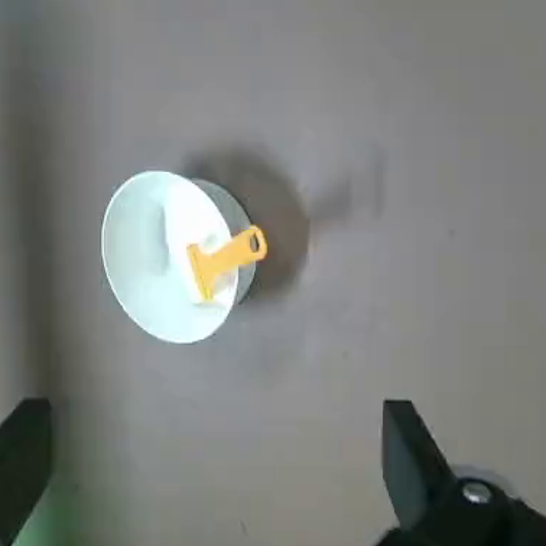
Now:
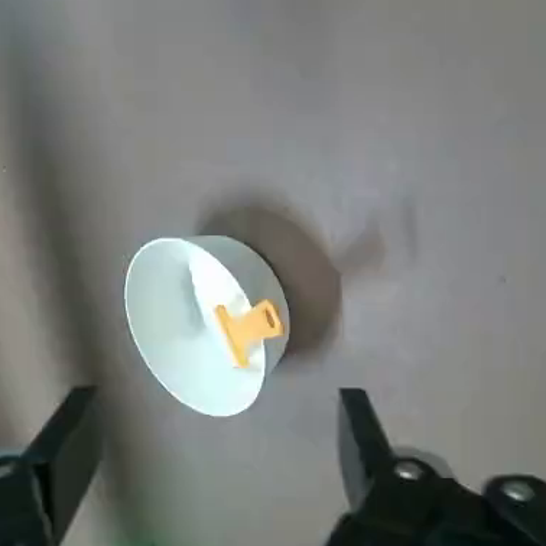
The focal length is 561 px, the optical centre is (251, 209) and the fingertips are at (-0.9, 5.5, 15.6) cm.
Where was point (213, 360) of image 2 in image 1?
[175, 298]
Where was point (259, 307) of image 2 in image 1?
[244, 234]
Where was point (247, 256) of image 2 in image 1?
[225, 198]
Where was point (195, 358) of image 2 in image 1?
[159, 295]
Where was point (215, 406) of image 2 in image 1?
[178, 334]
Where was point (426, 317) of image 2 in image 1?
[383, 264]
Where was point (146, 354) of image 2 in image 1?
[115, 284]
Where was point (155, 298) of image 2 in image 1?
[130, 235]
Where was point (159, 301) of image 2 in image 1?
[133, 238]
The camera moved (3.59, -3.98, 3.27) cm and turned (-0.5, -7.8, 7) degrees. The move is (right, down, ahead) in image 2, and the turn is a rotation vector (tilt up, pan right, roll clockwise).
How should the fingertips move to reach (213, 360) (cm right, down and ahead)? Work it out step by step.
Match in image 1: (175, 298)
Lens distortion: small
Corrected for the turn = (175, 298) rotated by (0.5, 7.8, -7) degrees = (263, 296)
Parallax in y = 296 − 360 = -64 px
Pixels from centre = 296 − 209 = 87 px
Depth = (focal length × move down − pixels from centre × move ahead) ÷ parallax = (561 × (-3.98) − 87 × 3.27) ÷ (-64) = (-2232.78 − 284.49) ÷ (-64) = -2517.27 ÷ (-64) = 39.3 cm
Right of the camera = (x − centre x) × depth ÷ focal length = (213 − 251) × 39.3 ÷ 561 = -2.7 cm
Down from the camera = (y − centre y) × depth ÷ focal length = (360 − 209) × 39.3 ÷ 561 = 10.6 cm
From the fingertips = (right, down, depth) − fingertips = (-2.7, 10.6, 39.3) − (-0.9, 5.5, 15.6) = (-1.8, 5.1, 23.7) cm
Between the fingers? no
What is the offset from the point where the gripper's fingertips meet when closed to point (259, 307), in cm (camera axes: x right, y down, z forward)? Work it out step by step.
Match in image 1: (244, 234)
Lens distortion: small
Corrected for the turn = (244, 234) rotated by (0.5, 7.8, -7) degrees = (323, 225)
Parallax in y = 225 − 307 = -82 px
Pixels from centre = 225 − 209 = 16 px
Depth = (focal length × move down − pixels from centre × move ahead) ÷ parallax = (561 × (-3.98) − 16 × 3.27) ÷ (-82) = (-2232.78 − 52.32) ÷ (-82) = -2285.1 ÷ (-82) = 27.9 cm
Right of the camera = (x − centre x) × depth ÷ focal length = (259 − 251) × 27.9 ÷ 561 = 0.4 cm
Down from the camera = (y − centre y) × depth ÷ focal length = (307 − 209) × 27.9 ÷ 561 = 4.9 cm
From the fingertips = (right, down, depth) − fingertips = (0.4, 4.9, 27.9) − (-0.9, 5.5, 15.6) = (1.3, -0.6, 12.3) cm
Between the fingers? no
